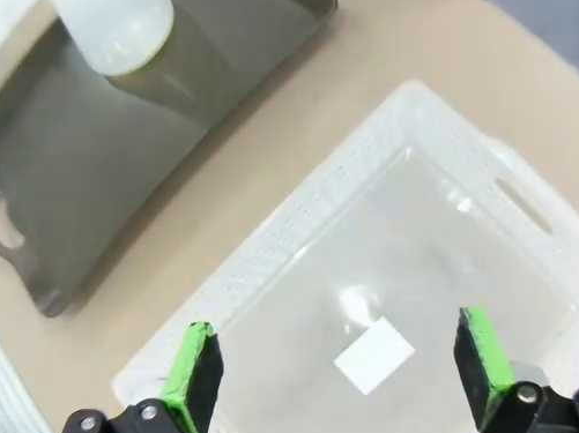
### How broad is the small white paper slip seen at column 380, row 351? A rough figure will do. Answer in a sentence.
A gripper closing on the small white paper slip seen at column 380, row 351 needs an opening of about 2in.

